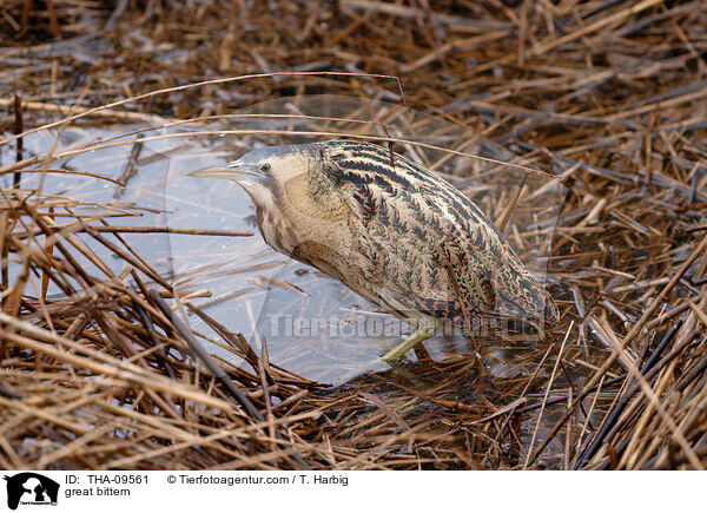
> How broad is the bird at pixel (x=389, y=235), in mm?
around 187mm
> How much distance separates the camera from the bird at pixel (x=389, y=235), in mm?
around 1407mm
